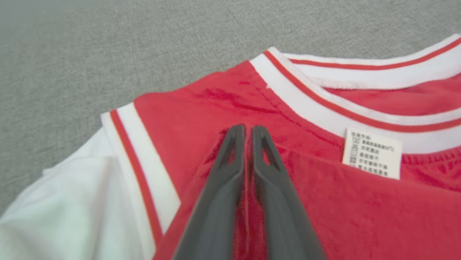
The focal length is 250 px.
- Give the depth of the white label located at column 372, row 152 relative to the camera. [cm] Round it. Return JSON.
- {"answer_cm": 11}
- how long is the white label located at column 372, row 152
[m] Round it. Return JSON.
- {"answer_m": 0.03}
